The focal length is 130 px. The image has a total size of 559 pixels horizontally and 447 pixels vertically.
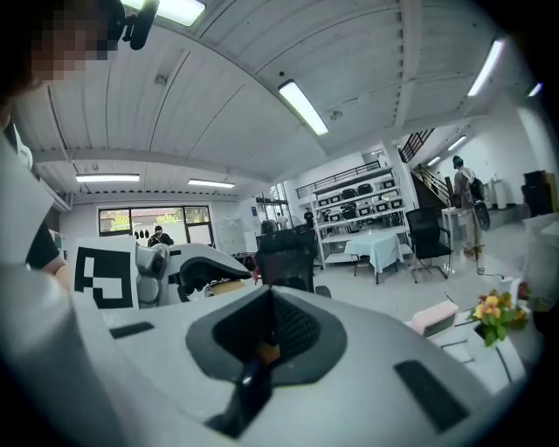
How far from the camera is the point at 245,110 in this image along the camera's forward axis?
1502 millimetres

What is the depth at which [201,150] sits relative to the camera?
2096 mm

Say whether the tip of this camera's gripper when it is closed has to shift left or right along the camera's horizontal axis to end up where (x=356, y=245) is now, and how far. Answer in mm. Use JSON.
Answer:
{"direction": "right", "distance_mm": 1380}

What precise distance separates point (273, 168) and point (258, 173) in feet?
1.46

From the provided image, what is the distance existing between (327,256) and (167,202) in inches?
191.93

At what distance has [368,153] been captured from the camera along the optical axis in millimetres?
6225

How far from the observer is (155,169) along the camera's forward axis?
2091 mm

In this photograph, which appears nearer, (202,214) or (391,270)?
(391,270)

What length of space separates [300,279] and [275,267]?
235 millimetres

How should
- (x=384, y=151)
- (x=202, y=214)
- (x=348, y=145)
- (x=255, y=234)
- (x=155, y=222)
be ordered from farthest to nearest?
(x=255, y=234), (x=202, y=214), (x=155, y=222), (x=348, y=145), (x=384, y=151)

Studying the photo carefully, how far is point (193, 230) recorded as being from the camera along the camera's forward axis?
3960mm

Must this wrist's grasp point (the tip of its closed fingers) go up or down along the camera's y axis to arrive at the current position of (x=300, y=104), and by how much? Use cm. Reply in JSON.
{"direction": "up", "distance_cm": 144.8}

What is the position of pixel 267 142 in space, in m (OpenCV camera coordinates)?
(-0.083, -1.601, 2.369)

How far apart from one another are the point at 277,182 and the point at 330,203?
1.87 metres

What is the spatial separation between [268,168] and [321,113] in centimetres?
200.1

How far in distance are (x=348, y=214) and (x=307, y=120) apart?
80.01 inches

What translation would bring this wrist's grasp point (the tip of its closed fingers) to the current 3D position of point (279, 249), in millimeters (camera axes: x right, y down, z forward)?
(66, 161, 982)

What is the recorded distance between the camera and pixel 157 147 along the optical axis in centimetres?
160.5

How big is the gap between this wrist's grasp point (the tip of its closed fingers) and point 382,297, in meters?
2.07

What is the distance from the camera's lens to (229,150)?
2.34 meters

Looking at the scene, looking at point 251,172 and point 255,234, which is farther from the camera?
point 255,234

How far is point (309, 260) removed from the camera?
100.4 centimetres

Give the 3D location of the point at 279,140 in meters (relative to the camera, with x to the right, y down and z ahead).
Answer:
(0.140, -1.645, 2.341)

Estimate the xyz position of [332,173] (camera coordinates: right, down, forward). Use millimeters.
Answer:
(3484, -2915, 6963)

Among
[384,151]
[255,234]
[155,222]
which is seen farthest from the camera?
[255,234]

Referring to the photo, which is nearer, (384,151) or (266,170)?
(384,151)

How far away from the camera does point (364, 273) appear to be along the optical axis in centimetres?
203.2
